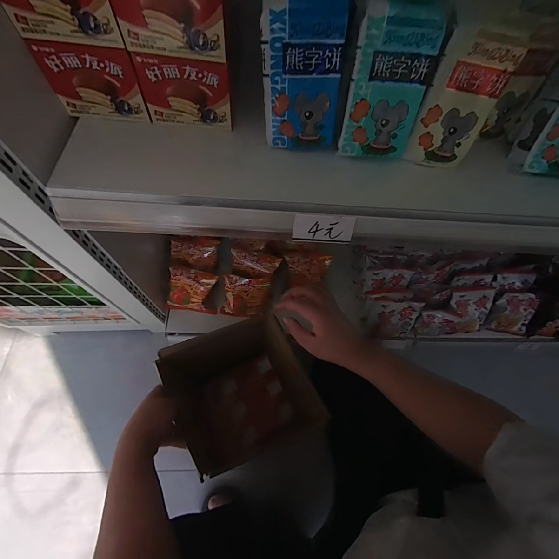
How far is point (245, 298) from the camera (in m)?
0.74
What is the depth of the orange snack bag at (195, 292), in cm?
75.7
